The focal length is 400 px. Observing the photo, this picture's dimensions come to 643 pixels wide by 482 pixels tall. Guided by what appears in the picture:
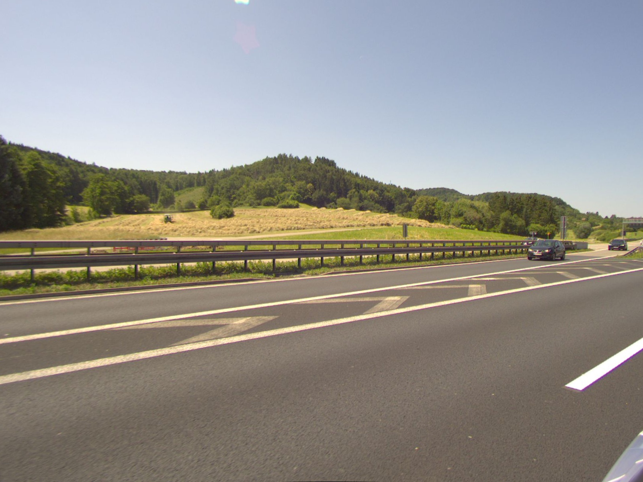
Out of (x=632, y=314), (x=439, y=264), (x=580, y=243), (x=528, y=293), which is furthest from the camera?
(x=580, y=243)

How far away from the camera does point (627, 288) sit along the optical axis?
1183 centimetres

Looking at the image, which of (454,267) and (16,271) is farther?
(454,267)

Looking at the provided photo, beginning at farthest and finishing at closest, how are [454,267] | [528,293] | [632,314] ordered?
[454,267], [528,293], [632,314]

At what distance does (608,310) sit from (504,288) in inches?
144

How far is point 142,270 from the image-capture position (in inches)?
529

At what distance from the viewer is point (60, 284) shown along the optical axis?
36.3ft

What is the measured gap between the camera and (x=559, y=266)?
68.0 ft

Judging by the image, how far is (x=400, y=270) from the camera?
702 inches

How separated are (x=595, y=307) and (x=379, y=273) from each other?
8.46 m

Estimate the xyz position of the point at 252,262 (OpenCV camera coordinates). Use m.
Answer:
(-2.78, 0.81, 16.32)

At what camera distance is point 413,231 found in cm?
5613

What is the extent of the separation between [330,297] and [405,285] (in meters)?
3.29

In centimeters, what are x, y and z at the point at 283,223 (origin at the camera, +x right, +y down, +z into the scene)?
(-656, -288, 6908)

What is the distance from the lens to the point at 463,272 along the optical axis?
56.2 feet

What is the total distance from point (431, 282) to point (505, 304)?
427 centimetres

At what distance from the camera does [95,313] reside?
7.73 m

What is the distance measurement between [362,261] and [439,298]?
10415mm

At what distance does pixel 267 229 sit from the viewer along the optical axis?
5637 centimetres

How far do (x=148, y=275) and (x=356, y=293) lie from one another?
6650 mm

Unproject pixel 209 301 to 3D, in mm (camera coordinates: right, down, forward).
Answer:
(-2528, 1315, 9161)

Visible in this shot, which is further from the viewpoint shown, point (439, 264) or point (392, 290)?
point (439, 264)

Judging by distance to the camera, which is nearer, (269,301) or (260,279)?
(269,301)
